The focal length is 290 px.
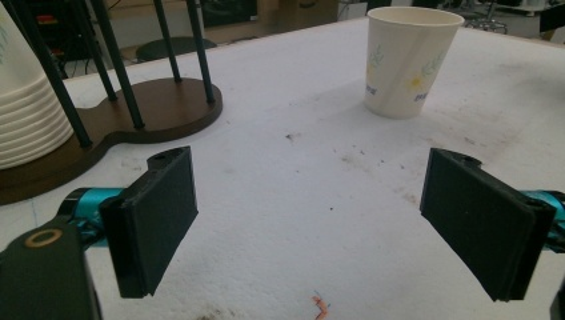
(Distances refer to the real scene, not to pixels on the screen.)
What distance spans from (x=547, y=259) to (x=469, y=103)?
18.6 cm

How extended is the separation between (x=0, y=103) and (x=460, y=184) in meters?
0.23

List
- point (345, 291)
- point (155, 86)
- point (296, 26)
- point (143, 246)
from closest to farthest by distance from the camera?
point (143, 246)
point (345, 291)
point (155, 86)
point (296, 26)

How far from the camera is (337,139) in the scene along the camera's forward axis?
232 mm

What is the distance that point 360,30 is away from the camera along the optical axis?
1.723ft

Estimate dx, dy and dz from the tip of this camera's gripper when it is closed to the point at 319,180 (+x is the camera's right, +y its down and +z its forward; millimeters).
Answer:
(15, 6, 78)

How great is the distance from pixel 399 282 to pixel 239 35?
2800mm

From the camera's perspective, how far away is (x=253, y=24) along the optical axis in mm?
2670

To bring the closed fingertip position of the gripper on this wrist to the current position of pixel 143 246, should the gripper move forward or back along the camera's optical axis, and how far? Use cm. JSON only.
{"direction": "back", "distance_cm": 4.9}

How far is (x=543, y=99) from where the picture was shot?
298 millimetres

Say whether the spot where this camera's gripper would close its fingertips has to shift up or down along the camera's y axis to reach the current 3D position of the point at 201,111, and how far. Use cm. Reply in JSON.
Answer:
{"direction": "up", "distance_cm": 4.9}

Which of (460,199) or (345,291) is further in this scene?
(345,291)

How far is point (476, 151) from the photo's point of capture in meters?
0.22

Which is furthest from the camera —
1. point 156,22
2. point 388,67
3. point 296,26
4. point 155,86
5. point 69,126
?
point 296,26

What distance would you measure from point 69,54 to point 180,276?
8.273 ft

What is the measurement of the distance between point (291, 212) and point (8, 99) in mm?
175

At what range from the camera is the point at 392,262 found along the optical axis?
0.14 meters

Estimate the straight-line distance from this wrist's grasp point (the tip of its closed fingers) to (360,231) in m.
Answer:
0.06

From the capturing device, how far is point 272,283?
0.441ft

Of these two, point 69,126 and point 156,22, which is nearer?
point 69,126

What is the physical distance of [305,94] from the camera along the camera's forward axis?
11.85 inches

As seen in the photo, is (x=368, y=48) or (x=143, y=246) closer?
(x=143, y=246)

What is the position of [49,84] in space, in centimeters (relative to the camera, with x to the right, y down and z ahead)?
(-14.8, -4.8, 18.3)

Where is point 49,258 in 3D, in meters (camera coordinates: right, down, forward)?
(-0.042, 0.018, 0.052)

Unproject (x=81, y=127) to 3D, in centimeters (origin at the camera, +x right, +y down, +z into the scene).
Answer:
(-13.7, -2.2, 19.6)

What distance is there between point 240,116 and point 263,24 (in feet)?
9.05

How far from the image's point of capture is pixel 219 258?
0.14 metres
